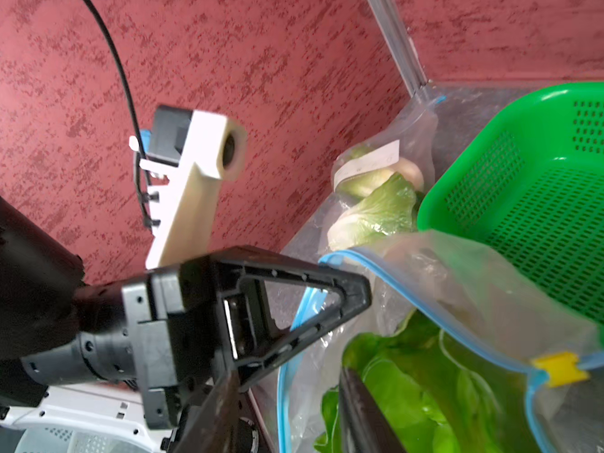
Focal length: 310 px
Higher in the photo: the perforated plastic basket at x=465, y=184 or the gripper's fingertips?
the perforated plastic basket at x=465, y=184

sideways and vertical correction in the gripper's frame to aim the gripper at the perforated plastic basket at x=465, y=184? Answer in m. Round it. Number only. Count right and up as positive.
(0.25, -0.06)

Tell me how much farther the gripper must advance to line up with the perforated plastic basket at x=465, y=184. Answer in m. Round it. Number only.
0.34

